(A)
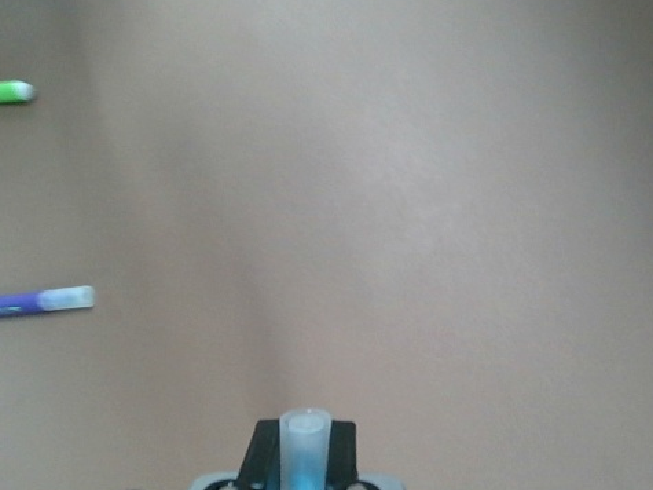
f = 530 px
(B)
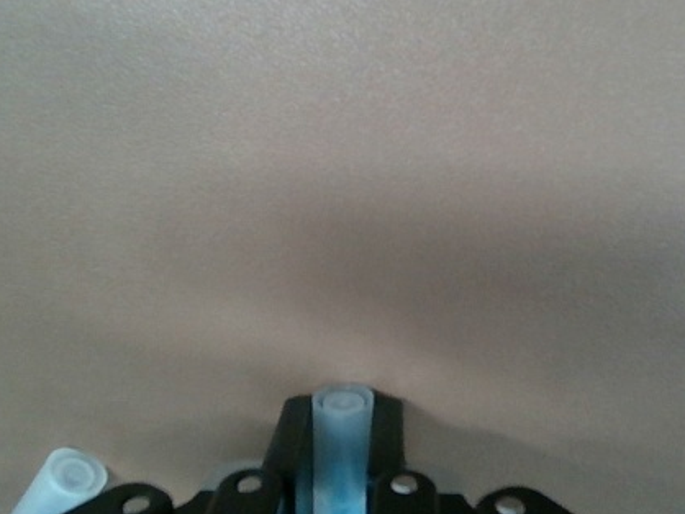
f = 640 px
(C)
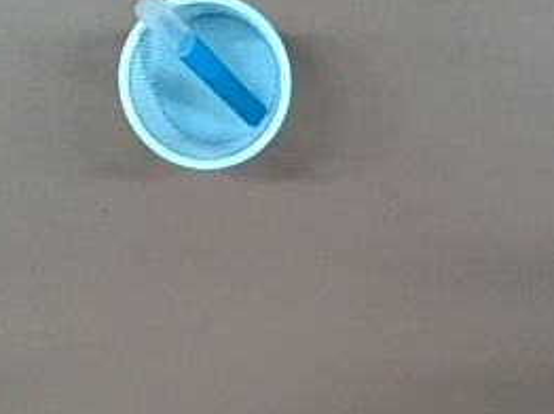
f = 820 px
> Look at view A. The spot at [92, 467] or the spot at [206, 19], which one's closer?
the spot at [92, 467]
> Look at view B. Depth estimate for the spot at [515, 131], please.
~13.8cm
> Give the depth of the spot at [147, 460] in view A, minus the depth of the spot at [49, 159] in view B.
19.3cm
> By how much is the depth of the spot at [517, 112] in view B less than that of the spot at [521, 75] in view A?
22.3cm
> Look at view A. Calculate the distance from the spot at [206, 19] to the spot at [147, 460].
~33.5cm
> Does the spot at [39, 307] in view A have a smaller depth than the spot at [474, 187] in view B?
nope
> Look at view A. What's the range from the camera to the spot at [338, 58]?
~39.8cm
